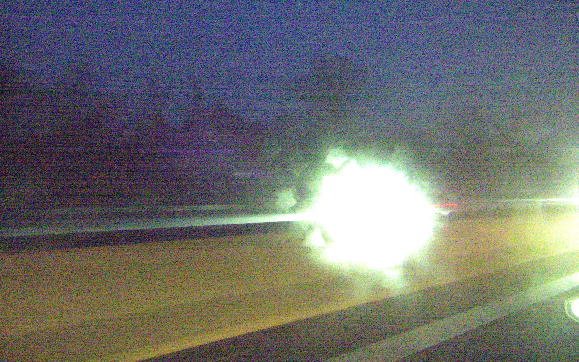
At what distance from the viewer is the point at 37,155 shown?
187 feet

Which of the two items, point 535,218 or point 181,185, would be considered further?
point 181,185

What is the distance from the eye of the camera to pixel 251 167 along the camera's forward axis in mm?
60765

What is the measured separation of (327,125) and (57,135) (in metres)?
39.6

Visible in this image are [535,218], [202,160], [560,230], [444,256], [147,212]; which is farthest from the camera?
[202,160]

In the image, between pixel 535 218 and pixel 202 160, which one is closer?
pixel 535 218

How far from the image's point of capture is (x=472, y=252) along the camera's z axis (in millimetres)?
5330

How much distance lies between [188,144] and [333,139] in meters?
26.6

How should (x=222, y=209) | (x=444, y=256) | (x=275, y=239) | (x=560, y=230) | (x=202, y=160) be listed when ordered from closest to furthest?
(x=275, y=239) → (x=444, y=256) → (x=560, y=230) → (x=222, y=209) → (x=202, y=160)

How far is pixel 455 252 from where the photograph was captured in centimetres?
511

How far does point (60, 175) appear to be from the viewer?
44747 millimetres

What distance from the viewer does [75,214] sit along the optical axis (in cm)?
1757

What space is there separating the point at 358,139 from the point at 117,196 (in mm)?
31395

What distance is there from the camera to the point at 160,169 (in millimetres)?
57491

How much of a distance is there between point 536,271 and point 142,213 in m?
23.3

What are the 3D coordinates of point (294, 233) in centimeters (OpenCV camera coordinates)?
(4, 58, 357)

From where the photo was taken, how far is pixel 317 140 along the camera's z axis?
46125 millimetres

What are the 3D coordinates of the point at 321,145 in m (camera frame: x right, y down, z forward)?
(4.56, -5.62, 45.74)

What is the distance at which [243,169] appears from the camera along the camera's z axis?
60279 mm

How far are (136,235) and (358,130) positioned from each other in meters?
42.6

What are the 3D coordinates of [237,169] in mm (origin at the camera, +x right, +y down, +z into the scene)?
(-10942, -2765, 60299)

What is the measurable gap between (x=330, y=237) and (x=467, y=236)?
312 centimetres

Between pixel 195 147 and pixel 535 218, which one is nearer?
pixel 535 218
